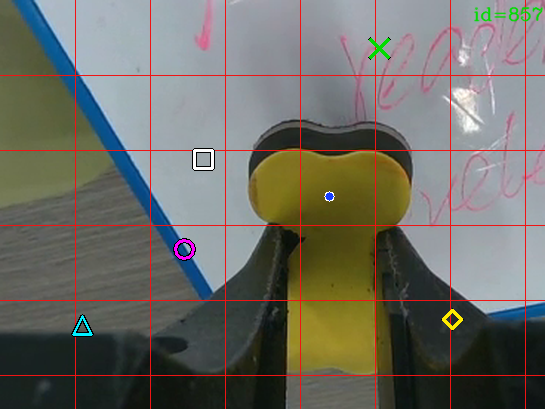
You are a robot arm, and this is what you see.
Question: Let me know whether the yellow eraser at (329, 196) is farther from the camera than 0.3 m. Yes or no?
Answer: No

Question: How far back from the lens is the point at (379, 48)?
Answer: 0.163 m

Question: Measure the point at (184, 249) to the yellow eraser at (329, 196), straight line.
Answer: 0.096 m

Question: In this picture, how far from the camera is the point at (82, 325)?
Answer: 0.313 m

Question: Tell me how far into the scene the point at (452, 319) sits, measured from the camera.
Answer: 0.086 m

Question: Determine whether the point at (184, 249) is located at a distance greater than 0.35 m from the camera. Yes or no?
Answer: No

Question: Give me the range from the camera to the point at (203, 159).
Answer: 0.194 m

